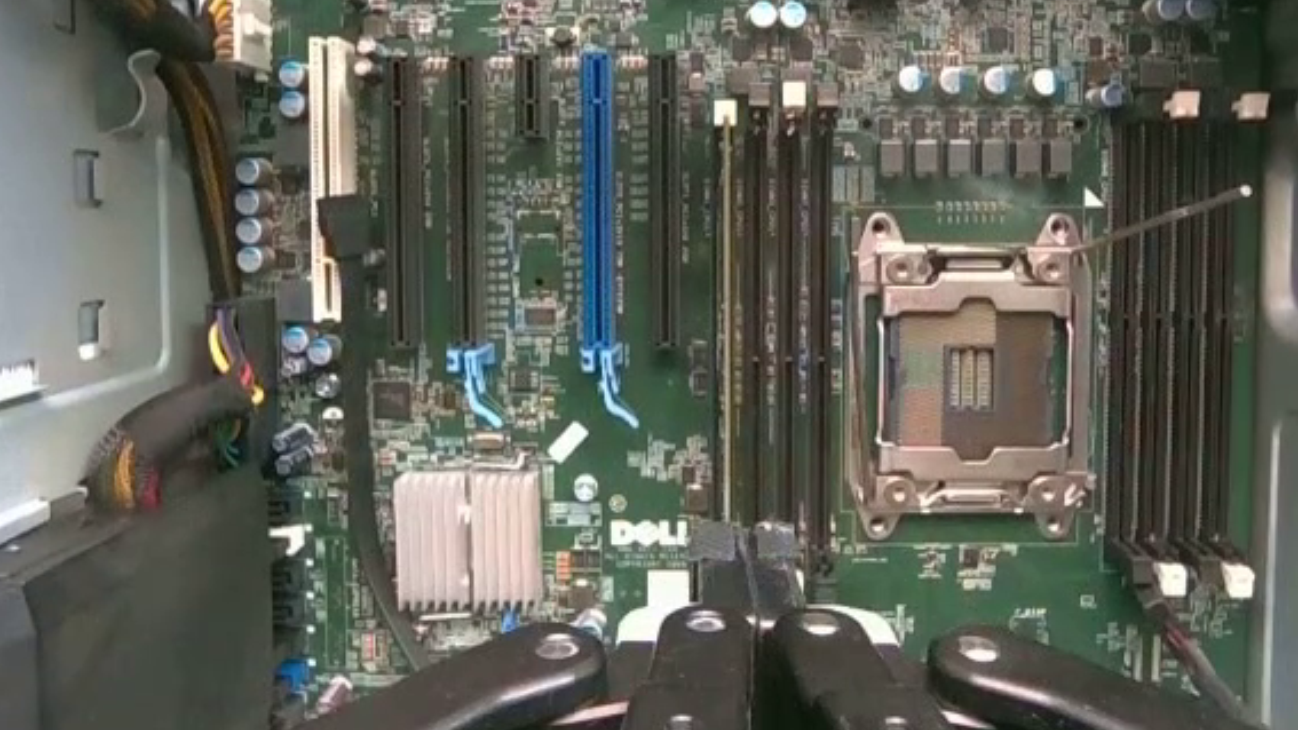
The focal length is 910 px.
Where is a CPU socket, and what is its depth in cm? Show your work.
Location: (967, 335)
Endpoints: (968, 246), (968, 511)
Apparent span = 511 - 246 = 265 px
Physical span ≈ 8.3 cm
Distance from the camera = focal length · physical span / apparent span = 910 · 8.3 / 265 = 28.5 cm
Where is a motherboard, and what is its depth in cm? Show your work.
Location: (742, 202)
Endpoints: (245, 277), (1254, 265)
Apparent span = √((1254 - 245)² + (277 - 265)²) = 1009 px
Physical span ≈ 31.9 cm
Distance from the camera = focal length · physical span / apparent span = 910 · 31.9 / 1009 = 28.8 cm
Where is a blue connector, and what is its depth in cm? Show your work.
Location: (600, 353)
Endpoints: (585, 51), (610, 412)
Apparent span = √((610 - 585)² + (412 - 51)²) = 362 px
Physical span ≈ 10.9 cm
Distance from the camera = focal length · physical span / apparent span = 910 · 10.9 / 362 = 27.4 cm
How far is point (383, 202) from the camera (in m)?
0.28
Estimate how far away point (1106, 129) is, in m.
0.28
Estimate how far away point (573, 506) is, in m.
0.29
